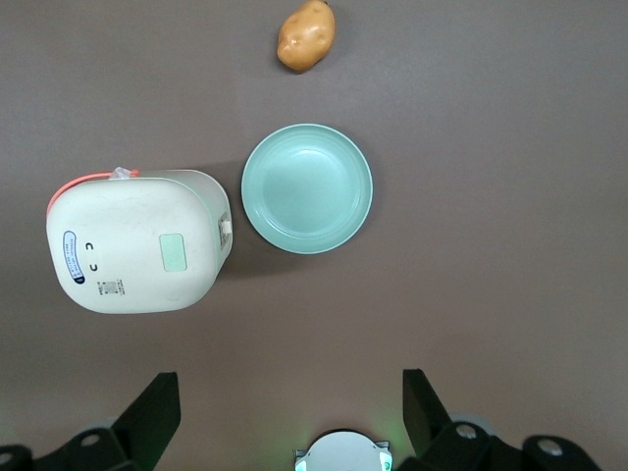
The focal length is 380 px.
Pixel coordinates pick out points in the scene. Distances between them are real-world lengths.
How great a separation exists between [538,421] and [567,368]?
12.3cm

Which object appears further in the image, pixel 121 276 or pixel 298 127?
pixel 298 127

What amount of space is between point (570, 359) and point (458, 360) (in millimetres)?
209

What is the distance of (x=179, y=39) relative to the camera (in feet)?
1.762

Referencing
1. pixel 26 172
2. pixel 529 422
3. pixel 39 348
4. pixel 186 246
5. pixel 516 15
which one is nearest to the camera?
pixel 186 246

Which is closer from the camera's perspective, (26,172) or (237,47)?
(237,47)

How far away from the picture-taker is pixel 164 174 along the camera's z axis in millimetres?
481

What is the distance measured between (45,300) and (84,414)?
235mm

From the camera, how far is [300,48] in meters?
0.497

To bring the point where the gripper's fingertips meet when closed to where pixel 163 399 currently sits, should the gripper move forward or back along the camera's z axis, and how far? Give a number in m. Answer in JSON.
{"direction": "back", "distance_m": 0.031}

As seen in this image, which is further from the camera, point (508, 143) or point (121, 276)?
point (508, 143)

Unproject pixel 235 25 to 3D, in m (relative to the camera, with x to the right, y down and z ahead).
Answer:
(-0.118, -0.301, 0.534)

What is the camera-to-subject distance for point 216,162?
0.584 metres

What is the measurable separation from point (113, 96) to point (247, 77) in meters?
0.202

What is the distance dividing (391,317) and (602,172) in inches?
16.29

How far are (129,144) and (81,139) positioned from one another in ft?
0.235

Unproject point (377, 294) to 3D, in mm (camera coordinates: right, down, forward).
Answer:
(101, 100, 648)

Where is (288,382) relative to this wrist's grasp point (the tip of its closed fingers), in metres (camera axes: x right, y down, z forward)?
(-0.044, 0.214, 0.536)

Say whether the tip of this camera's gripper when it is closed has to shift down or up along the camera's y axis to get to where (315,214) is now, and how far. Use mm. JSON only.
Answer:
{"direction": "up", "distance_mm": 88}

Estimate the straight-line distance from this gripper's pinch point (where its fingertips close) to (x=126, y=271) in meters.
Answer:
0.349

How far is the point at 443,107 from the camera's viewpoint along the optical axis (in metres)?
0.568

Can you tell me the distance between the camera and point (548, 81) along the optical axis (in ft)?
1.840

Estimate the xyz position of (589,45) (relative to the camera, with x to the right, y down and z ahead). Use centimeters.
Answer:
(39.7, -28.0, 54.9)

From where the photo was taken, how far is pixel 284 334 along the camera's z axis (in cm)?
66.5

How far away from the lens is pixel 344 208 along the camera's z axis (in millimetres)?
599

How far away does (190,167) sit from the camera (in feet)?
1.920

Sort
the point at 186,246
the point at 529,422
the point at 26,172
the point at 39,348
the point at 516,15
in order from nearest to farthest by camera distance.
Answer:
the point at 186,246 < the point at 516,15 < the point at 26,172 < the point at 39,348 < the point at 529,422
